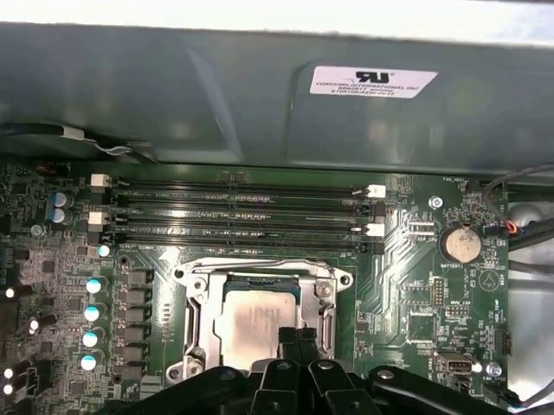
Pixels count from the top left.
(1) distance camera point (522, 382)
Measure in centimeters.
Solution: Roughly 20.8 cm from the viewpoint.
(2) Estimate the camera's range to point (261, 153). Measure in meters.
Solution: Looks like 0.173 m.
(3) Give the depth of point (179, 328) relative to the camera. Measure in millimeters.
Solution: Estimated at 192 mm.
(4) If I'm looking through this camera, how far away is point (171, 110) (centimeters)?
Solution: Point (171, 110) sits about 12.4 cm away.
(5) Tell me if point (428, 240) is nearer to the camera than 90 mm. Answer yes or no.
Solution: No.
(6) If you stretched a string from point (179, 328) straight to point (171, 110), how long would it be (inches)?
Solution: I get 4.9 in.
